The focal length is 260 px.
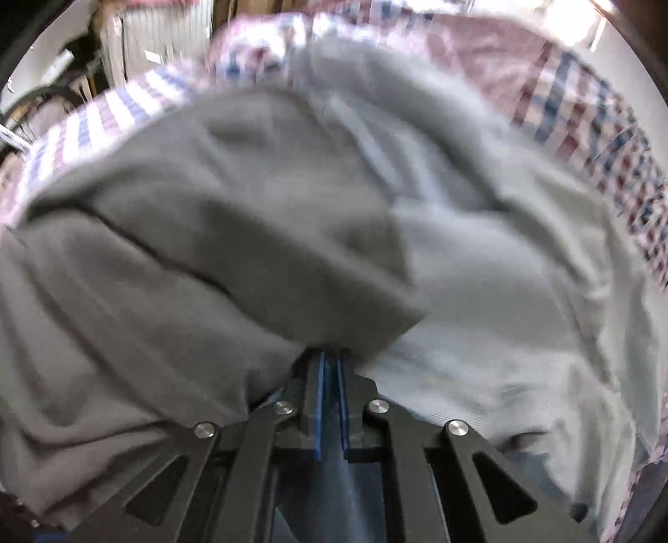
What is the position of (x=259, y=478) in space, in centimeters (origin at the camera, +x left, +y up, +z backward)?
(1.7, -4.6, -4.9)

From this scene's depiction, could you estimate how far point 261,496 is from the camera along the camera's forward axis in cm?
4.3

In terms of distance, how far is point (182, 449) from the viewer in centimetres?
5.4

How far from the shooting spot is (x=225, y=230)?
0.138 m

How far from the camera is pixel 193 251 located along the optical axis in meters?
0.135

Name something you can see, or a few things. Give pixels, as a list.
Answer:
- pale shirt [501,259]
- checkered sheet [584,125]

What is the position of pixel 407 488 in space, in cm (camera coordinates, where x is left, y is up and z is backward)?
(-1.9, -4.8, -4.7)

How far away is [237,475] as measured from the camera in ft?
0.161

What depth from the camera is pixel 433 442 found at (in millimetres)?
65

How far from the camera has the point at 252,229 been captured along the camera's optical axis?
0.138 meters

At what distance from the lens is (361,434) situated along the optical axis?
0.227 ft
